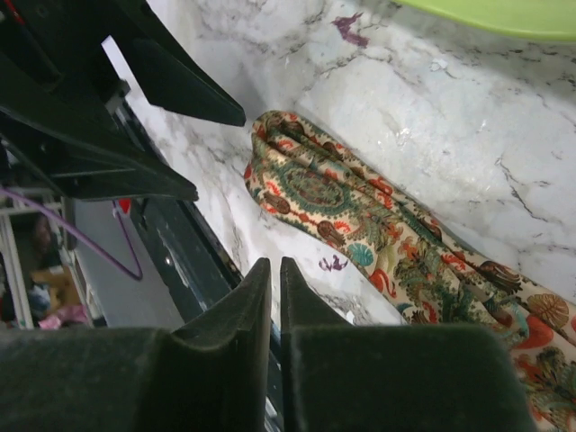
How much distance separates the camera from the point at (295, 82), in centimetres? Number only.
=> 22.2
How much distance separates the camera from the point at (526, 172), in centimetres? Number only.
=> 13.5
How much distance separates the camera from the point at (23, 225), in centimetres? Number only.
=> 260.7
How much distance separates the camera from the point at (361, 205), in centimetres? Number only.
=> 17.4
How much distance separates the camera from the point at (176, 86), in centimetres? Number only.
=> 22.1
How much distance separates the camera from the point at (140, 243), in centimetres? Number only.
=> 50.4
